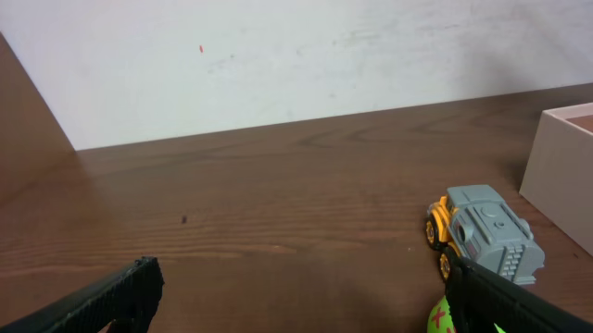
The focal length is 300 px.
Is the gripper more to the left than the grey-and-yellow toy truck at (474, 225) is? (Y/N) Y
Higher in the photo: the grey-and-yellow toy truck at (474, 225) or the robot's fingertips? the grey-and-yellow toy truck at (474, 225)
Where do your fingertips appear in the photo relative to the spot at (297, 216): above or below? below
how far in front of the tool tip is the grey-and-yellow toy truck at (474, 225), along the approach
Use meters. ~0.12 m
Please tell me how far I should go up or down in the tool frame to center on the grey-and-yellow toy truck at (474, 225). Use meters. down by 0.07 m
